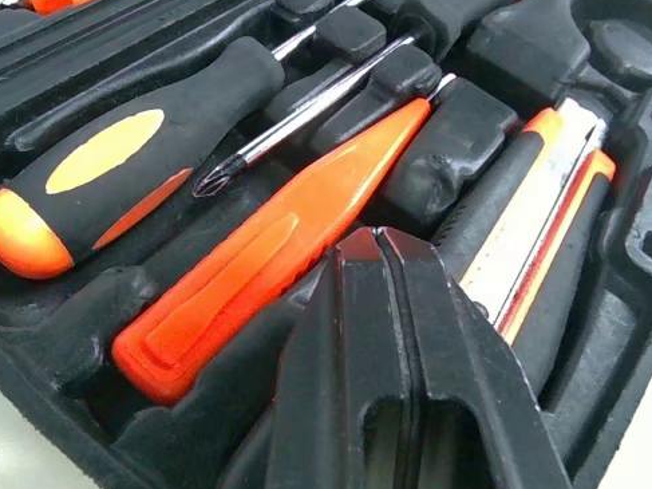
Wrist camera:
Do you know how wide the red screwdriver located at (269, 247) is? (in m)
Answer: Close to 0.017 m.
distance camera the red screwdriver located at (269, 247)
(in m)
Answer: It's roughly 0.112 m from the lens.
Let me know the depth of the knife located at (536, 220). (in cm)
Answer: The knife located at (536, 220) sits about 12.7 cm away.
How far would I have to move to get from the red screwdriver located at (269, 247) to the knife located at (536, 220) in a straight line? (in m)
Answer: Roughly 0.065 m in a straight line.
